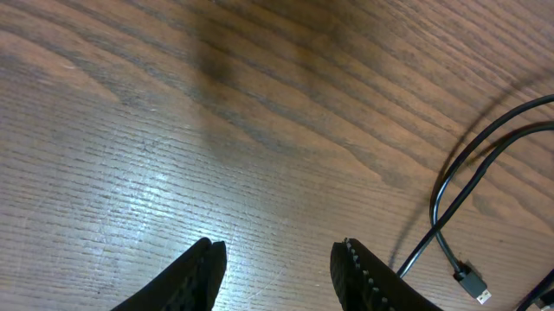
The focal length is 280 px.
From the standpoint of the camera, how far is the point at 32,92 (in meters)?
0.13

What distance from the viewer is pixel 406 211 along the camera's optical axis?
0.20 m

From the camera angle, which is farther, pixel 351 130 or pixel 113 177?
pixel 351 130

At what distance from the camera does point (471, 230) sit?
21.6 centimetres

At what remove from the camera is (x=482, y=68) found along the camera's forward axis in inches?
7.16

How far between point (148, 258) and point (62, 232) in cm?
4.7

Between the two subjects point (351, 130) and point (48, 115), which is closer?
point (48, 115)

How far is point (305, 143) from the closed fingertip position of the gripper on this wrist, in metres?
0.09

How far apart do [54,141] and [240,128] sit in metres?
0.09

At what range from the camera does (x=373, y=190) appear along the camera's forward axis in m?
0.19

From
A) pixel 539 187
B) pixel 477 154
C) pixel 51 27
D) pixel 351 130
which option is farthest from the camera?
pixel 539 187

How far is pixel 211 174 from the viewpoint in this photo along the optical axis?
16.1 centimetres

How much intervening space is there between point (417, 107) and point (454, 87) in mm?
29

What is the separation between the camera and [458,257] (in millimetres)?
221

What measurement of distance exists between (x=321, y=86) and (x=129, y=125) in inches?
4.18

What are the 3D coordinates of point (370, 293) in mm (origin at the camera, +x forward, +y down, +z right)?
(69, 34, 23)

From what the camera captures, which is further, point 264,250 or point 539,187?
point 539,187

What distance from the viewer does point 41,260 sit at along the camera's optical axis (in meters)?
0.15

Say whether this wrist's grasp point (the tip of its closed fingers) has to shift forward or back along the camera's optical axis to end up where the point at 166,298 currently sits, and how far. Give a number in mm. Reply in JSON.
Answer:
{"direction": "back", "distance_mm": 36}

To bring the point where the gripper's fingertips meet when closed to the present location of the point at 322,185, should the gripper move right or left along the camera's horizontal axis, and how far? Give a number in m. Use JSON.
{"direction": "right", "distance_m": 0.028}

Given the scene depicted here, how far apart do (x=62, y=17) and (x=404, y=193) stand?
216 mm

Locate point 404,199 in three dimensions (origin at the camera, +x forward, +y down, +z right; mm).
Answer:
(195, 31, 87)

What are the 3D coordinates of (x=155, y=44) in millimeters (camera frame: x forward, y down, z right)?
(138, -55, -61)

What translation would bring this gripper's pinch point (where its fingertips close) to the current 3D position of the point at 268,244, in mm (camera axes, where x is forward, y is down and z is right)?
(85, 23, -6)

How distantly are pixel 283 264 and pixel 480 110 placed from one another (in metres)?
0.17

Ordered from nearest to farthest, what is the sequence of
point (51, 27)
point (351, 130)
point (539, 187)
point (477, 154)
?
point (51, 27) < point (351, 130) < point (477, 154) < point (539, 187)

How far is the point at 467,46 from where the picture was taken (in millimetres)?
176
